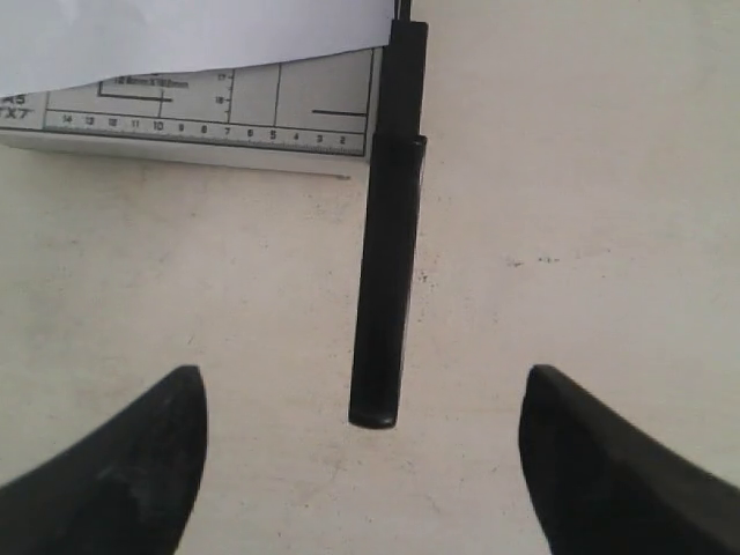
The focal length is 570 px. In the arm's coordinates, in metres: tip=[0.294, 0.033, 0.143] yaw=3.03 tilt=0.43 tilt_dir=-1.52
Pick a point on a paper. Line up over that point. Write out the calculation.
Paper: pixel (58, 43)
Spot straight below the gripper: (379, 358)
Gap right in the picture ≈ -0.145 m
Gap up in the picture ≈ 0.131 m
Picture right, in the arm's axes = (cos(yaw), sin(yaw)) = (cos(3.03), sin(3.03)) = (-0.994, 0.111)
Picture up, in the arm's axes = (-sin(yaw), cos(yaw)) = (-0.111, -0.994)
Move = gap right × picture right + gap up × picture up = -0.145 × (-0.994, 0.111) + 0.131 × (-0.111, -0.994) = (0.130, -0.146) m
Goal = tip + move = (0.294, 0.033) + (0.130, -0.146) = (0.424, -0.113) m
Length of the move = √(0.130² + (-0.146)²) = 0.195 m
Lined up before the move (within 0.02 m)? 0.195 ≥ 0.02, so no
